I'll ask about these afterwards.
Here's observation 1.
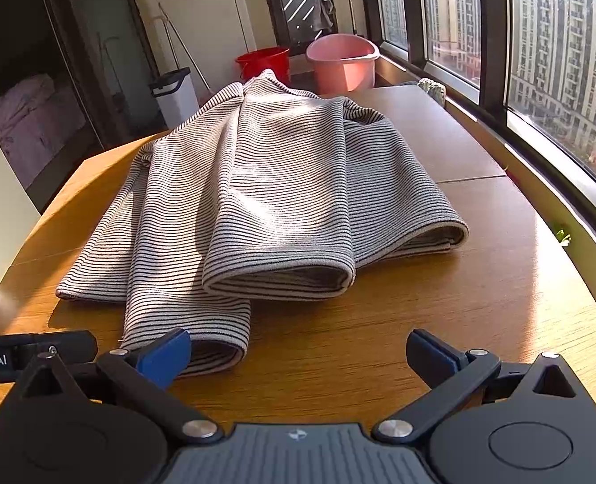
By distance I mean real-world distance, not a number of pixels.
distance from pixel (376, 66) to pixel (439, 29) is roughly 29 in
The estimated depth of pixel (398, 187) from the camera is 9 in.
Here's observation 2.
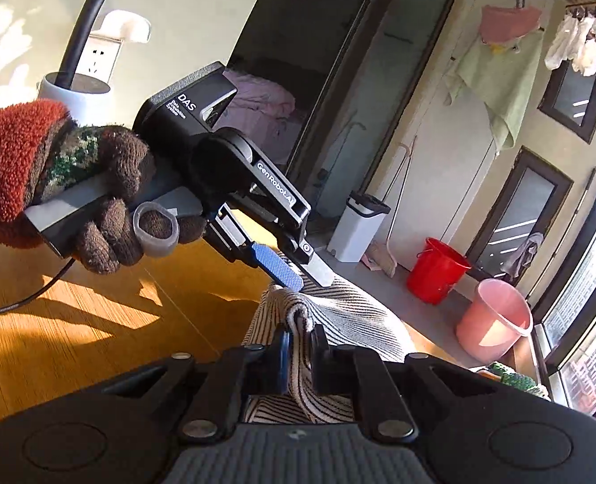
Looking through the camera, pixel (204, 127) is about 9 in away.
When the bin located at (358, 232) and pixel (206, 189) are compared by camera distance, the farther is the bin located at (358, 232).
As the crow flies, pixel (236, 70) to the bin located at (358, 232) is 45 in.
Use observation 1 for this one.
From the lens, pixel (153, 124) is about 78 in away.
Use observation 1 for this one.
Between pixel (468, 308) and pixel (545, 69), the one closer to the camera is pixel (468, 308).
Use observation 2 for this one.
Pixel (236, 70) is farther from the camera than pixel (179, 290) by 52 in.
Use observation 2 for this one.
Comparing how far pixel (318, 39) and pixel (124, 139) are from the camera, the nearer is pixel (124, 139).
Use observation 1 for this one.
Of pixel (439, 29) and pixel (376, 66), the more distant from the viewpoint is pixel (376, 66).
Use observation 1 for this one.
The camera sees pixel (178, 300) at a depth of 7 in.
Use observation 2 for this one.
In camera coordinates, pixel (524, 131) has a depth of 70 in.
